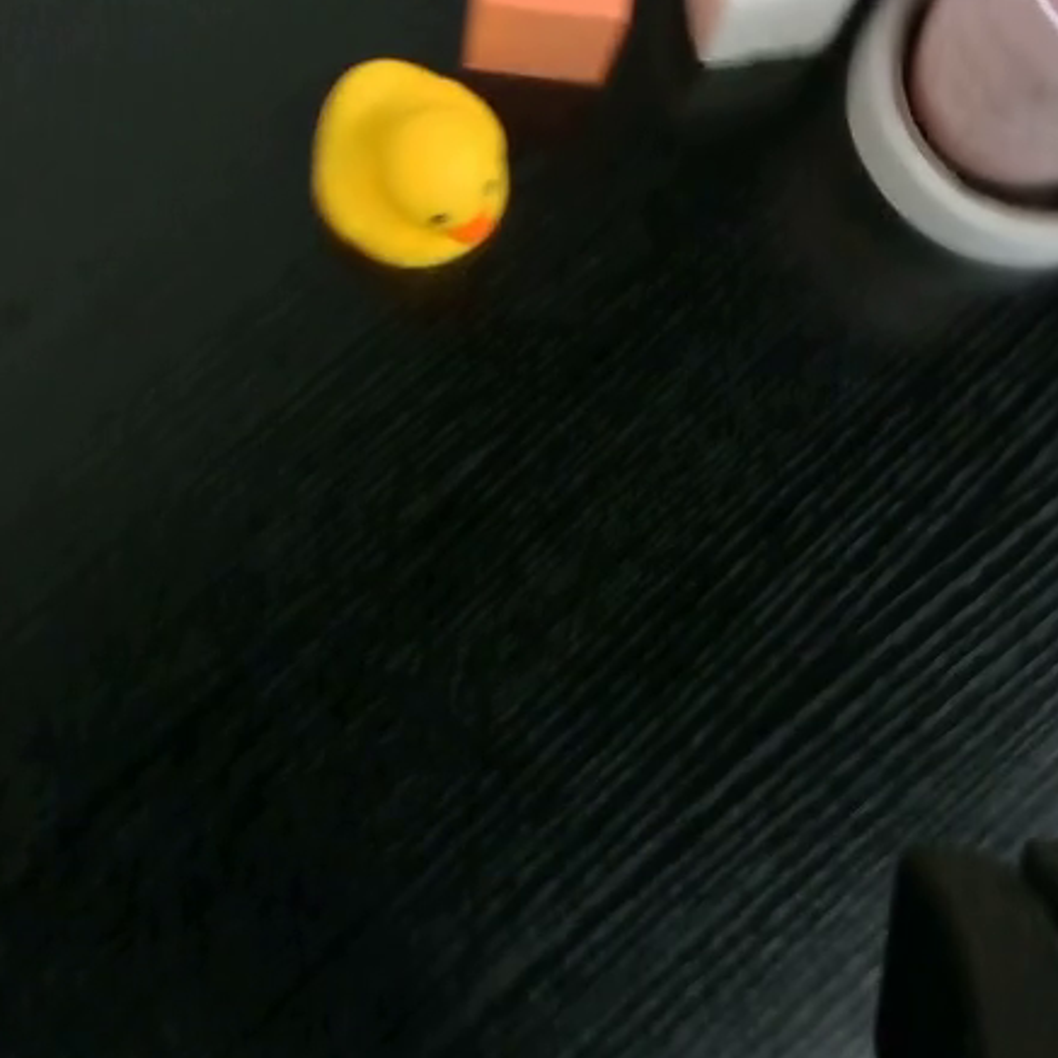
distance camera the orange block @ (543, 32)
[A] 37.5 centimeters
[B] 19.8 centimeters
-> [A] 37.5 centimeters
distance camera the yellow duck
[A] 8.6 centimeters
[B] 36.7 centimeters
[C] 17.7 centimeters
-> [B] 36.7 centimeters
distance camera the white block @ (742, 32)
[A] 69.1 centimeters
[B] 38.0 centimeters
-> [B] 38.0 centimeters
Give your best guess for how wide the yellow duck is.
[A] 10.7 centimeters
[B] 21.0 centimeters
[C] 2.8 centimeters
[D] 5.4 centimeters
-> [D] 5.4 centimeters
